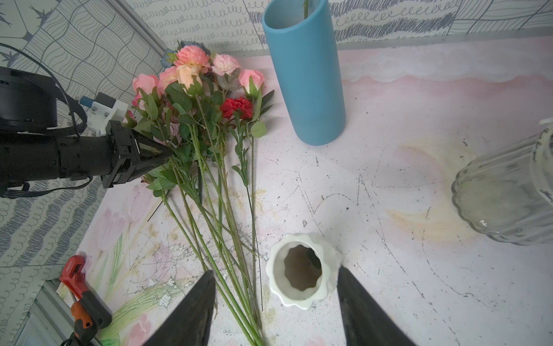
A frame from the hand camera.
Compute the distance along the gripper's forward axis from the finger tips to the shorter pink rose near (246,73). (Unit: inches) 16.4 in
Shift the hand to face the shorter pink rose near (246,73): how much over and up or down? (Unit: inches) left by 2.6 in, up by 2.8 in
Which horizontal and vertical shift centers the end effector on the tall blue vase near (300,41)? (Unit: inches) right by 1.0 in, up by 4.3 in
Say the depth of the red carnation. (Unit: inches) 16.0 in
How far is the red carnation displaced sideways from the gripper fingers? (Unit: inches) left by 2.9 in
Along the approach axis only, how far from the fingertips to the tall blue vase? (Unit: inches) 6.8 in
